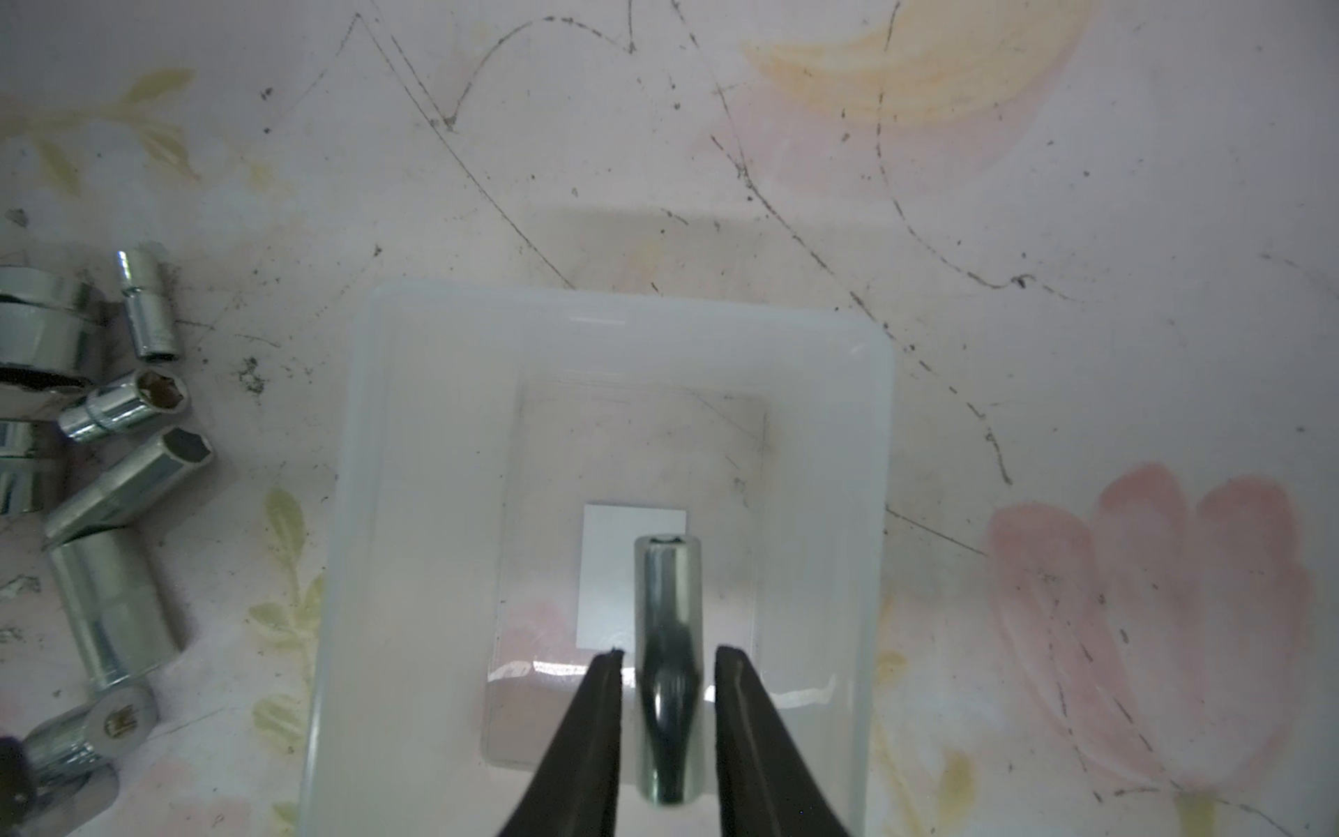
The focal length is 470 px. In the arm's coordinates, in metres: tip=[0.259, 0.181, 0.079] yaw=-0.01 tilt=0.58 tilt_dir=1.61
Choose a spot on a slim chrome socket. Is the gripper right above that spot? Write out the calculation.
Slim chrome socket: pixel (668, 615)
Spot straight below the gripper: (665, 676)
Error right in the image: about 0.000 m
Error up in the image: about 0.015 m
Image right, in the arm's axes = (cos(yaw), sin(yaw)) = (cos(-0.01), sin(-0.01)) = (1.000, -0.010)
Image up, in the arm's axes = (-sin(yaw), cos(yaw)) = (0.010, 1.000)
Move = error right * image right + error up * image up = 0.000 * (1.000, -0.010) + 0.015 * (0.010, 1.000) = (0.000, 0.015) m
New position = tip + move = (0.259, 0.181) + (0.000, 0.015) = (0.259, 0.196) m
Distance to move = sqrt(0.000^2 + 0.015^2) = 0.015 m
Lined up (within 0.02 m)? 0.015 < 0.02, so yes
